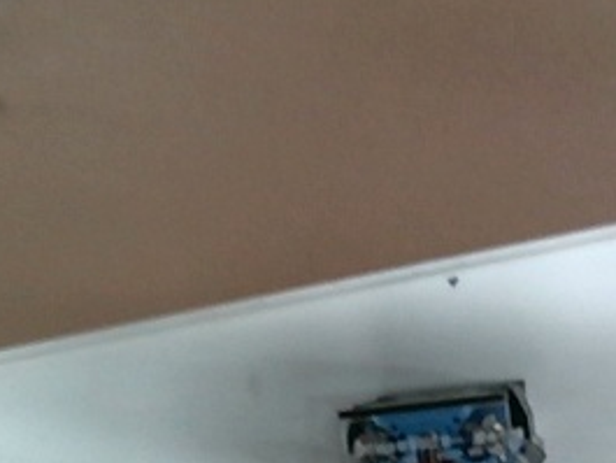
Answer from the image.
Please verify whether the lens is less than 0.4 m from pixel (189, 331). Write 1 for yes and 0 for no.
1
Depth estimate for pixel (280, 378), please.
Roughly 0.201 m.
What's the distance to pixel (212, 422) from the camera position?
Roughly 0.209 m.
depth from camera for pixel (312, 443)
Roughly 0.202 m.
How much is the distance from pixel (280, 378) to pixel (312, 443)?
Roughly 0.016 m.
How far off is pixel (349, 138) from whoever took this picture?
Roughly 0.417 m.
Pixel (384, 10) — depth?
Roughly 0.410 m.
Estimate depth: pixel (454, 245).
Roughly 0.401 m.
